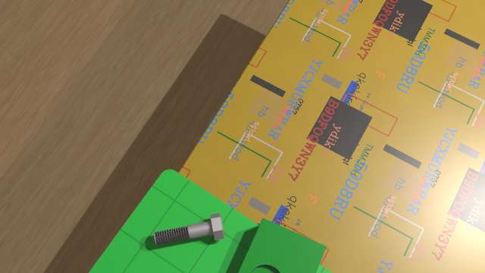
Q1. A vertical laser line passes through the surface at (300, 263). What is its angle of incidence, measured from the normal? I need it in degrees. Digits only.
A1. 0

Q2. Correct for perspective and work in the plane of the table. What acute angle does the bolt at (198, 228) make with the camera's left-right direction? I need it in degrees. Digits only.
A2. 11

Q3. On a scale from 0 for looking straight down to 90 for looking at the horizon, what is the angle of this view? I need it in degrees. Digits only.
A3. 20

